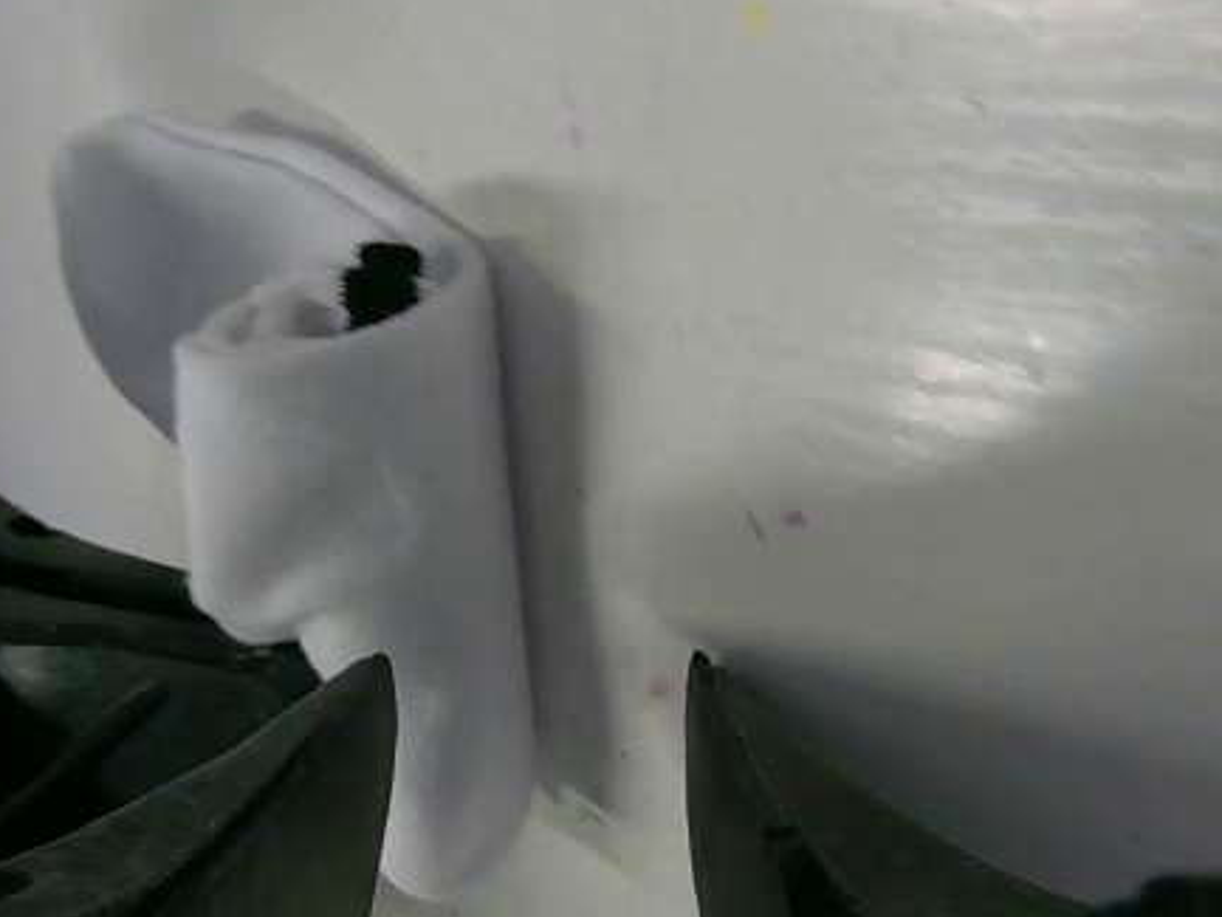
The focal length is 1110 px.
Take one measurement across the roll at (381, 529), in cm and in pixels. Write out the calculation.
Real size ≈ 14.0 cm
Edge pixels: (211, 124), (512, 839)
Size in pixels = √((512 - 211)² + (839 - 124)²) = 776 px
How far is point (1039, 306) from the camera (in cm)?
9.8
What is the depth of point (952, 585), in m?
0.115
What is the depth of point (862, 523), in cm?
12.2
